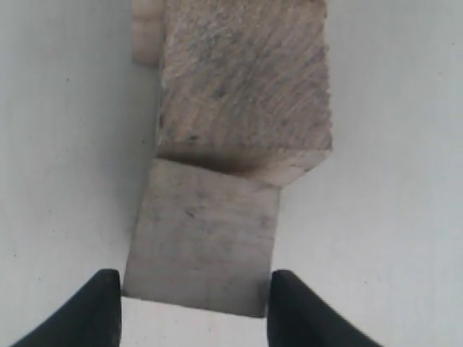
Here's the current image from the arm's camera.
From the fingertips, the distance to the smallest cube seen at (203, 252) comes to 1.7 centimetres.
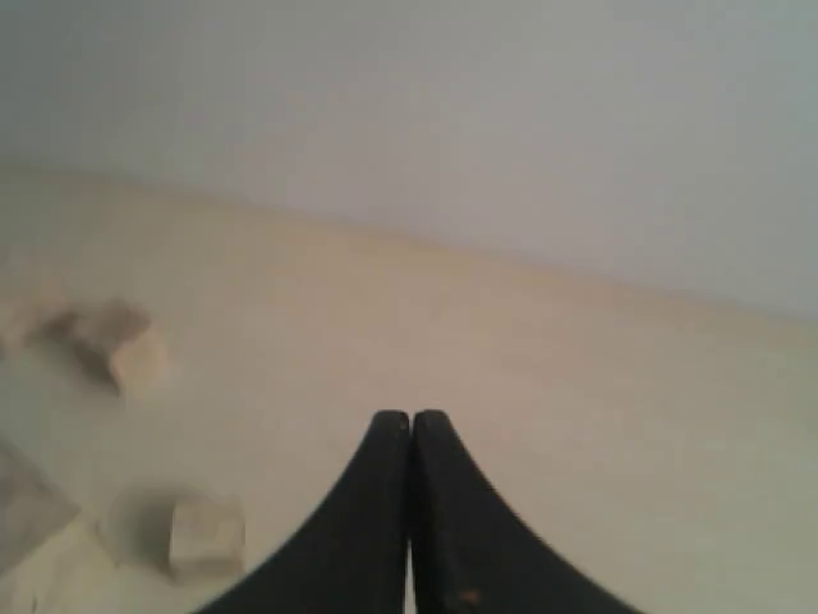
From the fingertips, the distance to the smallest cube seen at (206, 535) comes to 34.8 centimetres.
